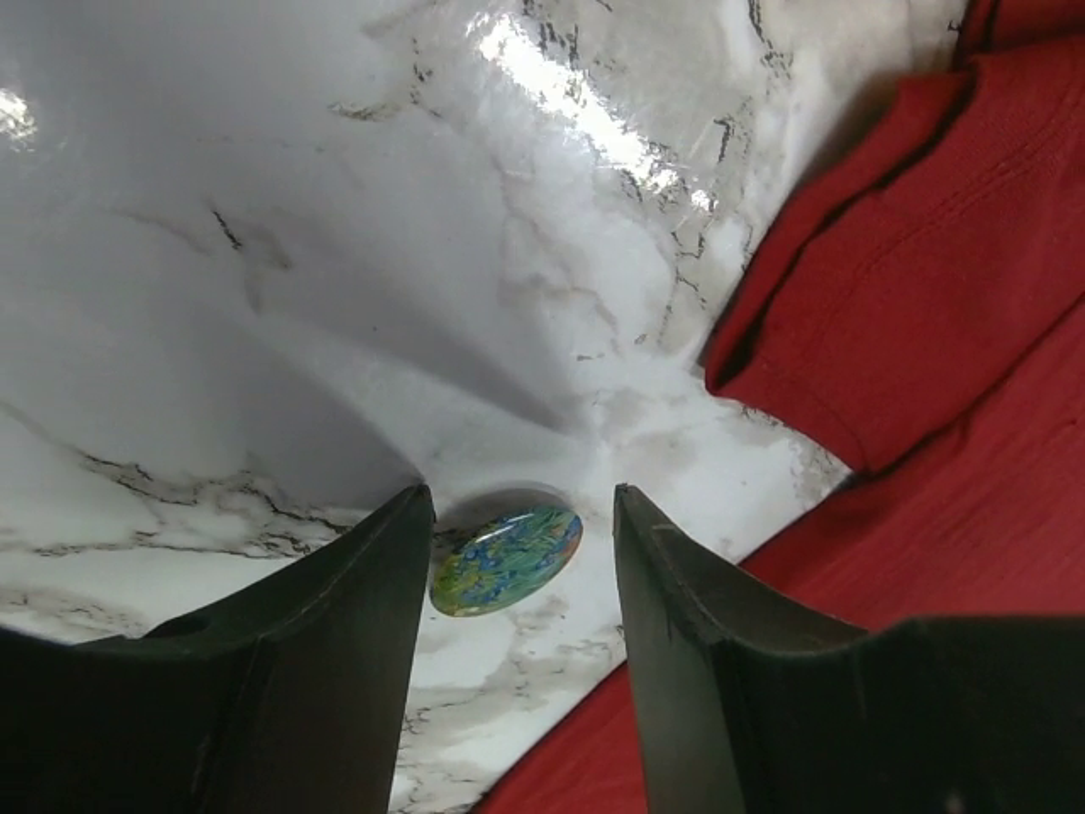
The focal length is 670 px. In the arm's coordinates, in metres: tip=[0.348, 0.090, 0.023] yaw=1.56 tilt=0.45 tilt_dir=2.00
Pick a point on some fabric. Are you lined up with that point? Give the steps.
Fabric: at (906, 321)
Spot straight below the gripper: (503, 470)
Error right in the image: about 0.111 m
Error up in the image: about 0.018 m
Image right, in the arm's axes = (cos(yaw), sin(yaw)) = (cos(1.56), sin(1.56)) = (0.011, 1.000)
Image up, in the arm's axes = (-sin(yaw), cos(yaw)) = (-1.000, 0.011)
Move = error right * image right + error up * image up = 0.111 * (0.011, 1.000) + 0.018 * (-1.000, 0.011) = (-0.017, 0.111) m
New position = tip + move = (0.348, 0.090) + (-0.017, 0.111) = (0.331, 0.201) m
Length of the move = sqrt((-0.017)^2 + 0.111^2) = 0.112 m
Lined up (within 0.02 m)? 0.112 >= 0.02, so no
